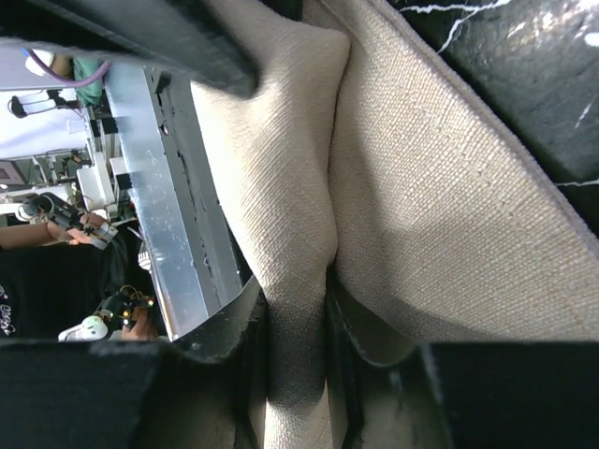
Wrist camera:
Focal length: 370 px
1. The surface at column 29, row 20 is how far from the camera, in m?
0.095 m from the camera.
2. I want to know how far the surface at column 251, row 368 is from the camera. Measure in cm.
It's about 8.6 cm away.
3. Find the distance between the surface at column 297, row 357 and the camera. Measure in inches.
It's 4.6 in away.
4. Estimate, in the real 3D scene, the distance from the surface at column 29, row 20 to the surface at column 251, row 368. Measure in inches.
4.2 in
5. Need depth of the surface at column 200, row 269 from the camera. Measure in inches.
The camera is 13.3 in from the surface at column 200, row 269.
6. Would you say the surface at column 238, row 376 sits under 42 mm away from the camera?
nope
